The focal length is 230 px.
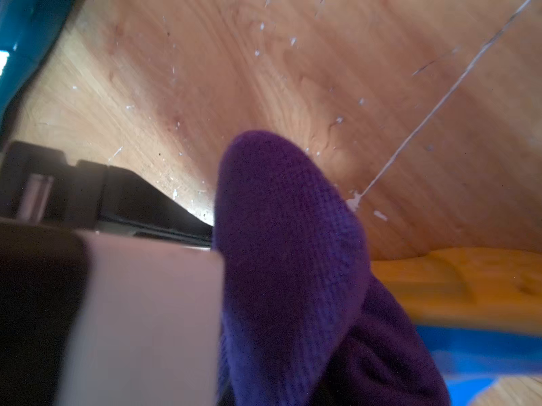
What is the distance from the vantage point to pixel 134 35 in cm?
20.7

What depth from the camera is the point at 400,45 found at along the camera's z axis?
0.152 m

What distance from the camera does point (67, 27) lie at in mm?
226

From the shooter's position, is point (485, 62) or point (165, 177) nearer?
point (485, 62)

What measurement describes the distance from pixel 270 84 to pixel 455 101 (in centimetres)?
12.9

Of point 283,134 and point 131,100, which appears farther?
point 131,100

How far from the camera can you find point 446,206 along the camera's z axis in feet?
0.500

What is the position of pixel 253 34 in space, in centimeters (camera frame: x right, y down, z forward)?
(-1.4, -12.3, 17.7)

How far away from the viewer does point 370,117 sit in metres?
0.160

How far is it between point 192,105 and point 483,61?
211mm

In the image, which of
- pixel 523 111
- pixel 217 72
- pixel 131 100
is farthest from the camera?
pixel 131 100

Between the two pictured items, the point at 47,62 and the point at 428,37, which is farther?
the point at 47,62

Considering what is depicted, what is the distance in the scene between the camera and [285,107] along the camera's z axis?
0.176 m

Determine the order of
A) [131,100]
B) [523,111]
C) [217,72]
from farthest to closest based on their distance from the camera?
[131,100], [217,72], [523,111]

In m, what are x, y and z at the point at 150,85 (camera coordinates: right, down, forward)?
(-0.108, -0.099, 0.207)

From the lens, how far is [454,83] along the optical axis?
0.477 feet

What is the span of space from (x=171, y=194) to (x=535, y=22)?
0.280 metres

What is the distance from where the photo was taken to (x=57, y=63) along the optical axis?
23.4 centimetres

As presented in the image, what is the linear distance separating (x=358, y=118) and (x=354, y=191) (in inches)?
1.93

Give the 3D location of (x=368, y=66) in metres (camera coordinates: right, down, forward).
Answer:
(0.069, -0.090, 0.158)

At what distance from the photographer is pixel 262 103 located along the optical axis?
180mm

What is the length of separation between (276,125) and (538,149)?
17.0 centimetres

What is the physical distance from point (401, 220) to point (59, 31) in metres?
0.352
